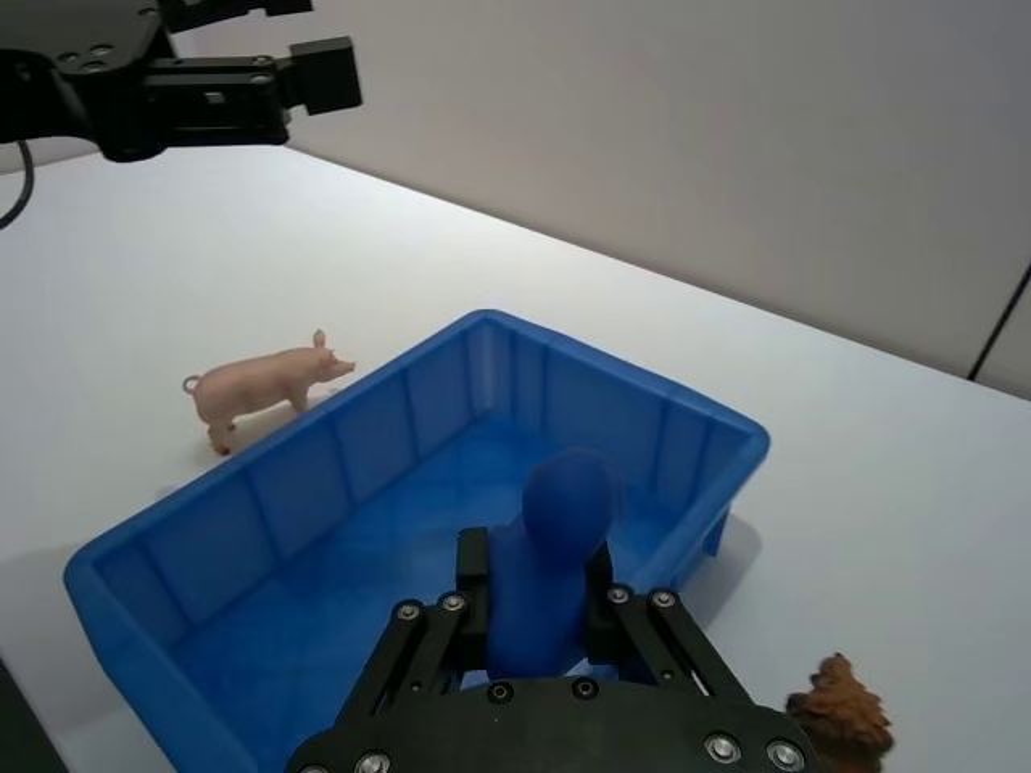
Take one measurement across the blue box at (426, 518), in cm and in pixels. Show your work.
Real size ≈ 25.8 cm
Edges: (104, 667), (696, 394)
Size in the image = sqrt((696 - 104)^2 + (667 - 394)^2) = 652 px
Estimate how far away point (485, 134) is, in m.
0.612
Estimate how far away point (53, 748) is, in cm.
25.7
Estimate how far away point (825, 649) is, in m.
0.281
